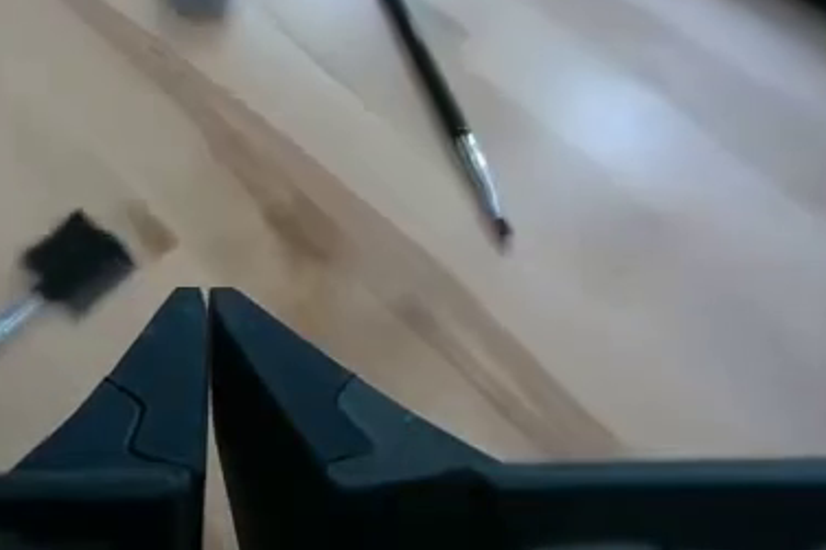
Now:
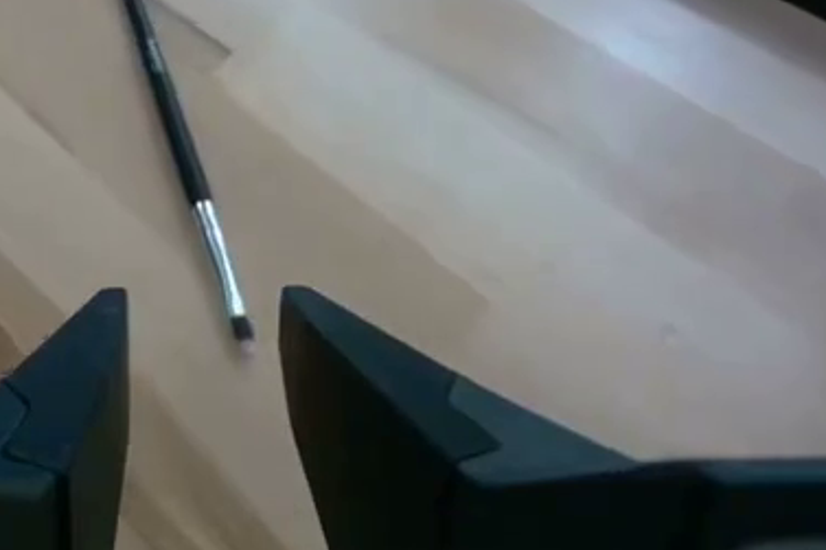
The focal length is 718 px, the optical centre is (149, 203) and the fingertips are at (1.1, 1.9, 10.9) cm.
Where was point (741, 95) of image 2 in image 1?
out of view
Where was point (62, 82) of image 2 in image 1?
[338, 37]
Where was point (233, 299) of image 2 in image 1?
[494, 206]
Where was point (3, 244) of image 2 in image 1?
[309, 149]
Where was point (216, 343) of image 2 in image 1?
[482, 236]
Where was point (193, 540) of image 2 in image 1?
[483, 364]
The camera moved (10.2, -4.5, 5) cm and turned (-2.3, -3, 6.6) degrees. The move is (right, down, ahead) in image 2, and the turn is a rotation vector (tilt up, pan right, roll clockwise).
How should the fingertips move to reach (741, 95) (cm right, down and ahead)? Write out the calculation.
Same point in image 1: out of view, so can't triangulate
Depth ≈ 19.8 cm
Right of the camera ≈ 16.6 cm
Down from the camera ≈ -3.0 cm
From the fingertips = (right, down, depth) - fingertips = (16.6, -3.0, 19.8) - (1.1, 1.9, 10.9) = (15.5, -4.9, 8.9) cm
Between the fingers? no
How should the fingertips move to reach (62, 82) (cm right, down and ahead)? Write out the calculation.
Same point in image 1: (338, 37)
Lens distortion: small
Corrected for the turn = (338, 37) rotated by (2.3, 3, -6.6) degrees = (358, -20)
Parallax in x = 358 - 62 = 296 px
Pixels from centre = 358 - 149 = 209 px
Depth = (focal length · move right - pixels from centre · move ahead) / parallax = (718 · 10.2 - 209 · 5) / 296 = (7323.6 - 1045) / 296 = 6278.6 / 296 = 21.2 cm
Right of the camera = (x - centre x) · depth / focal length = (62 - 149) · 21.2 / 718 = -2.6 cm
Down from the camera = (y - centre y) · depth / focal length = (82 - 203) · 21.2 / 718 = -3.6 cm
From the fingertips = (right, down, depth) - fingertips = (-2.6, -3.6, 21.2) - (1.1, 1.9, 10.9) = (-3.7, -5.5, 10.3) cm
Between the fingers? no
